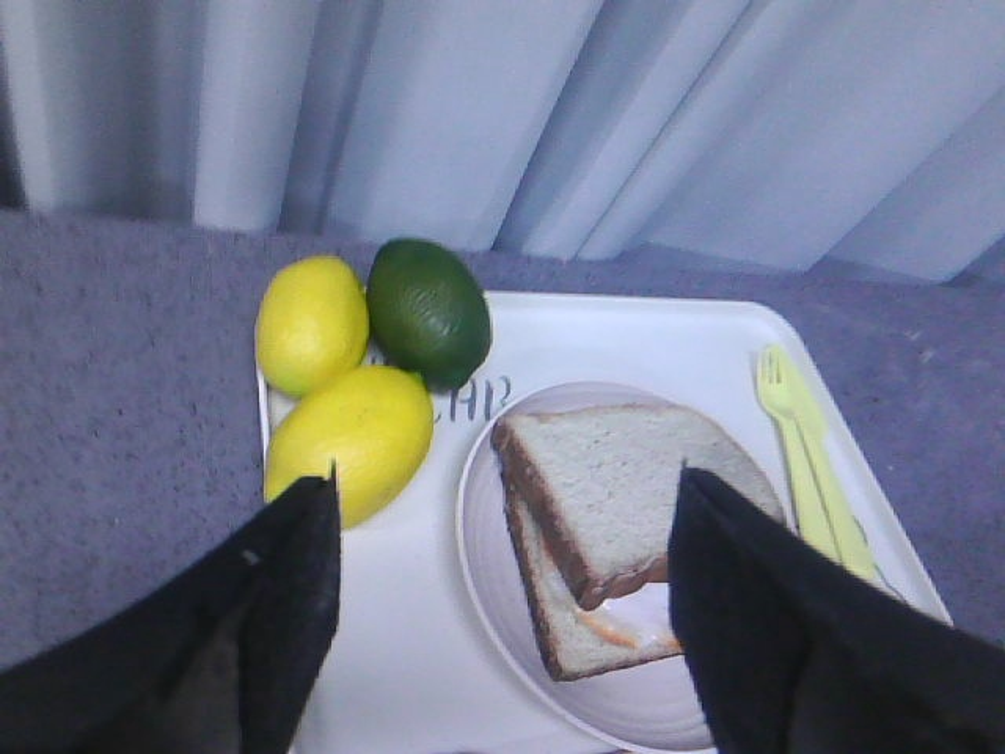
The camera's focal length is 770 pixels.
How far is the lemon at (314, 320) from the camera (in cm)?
36.6
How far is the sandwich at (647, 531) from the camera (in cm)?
38.5
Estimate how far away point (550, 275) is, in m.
0.52
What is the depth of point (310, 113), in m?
0.42
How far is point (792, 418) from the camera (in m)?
0.51
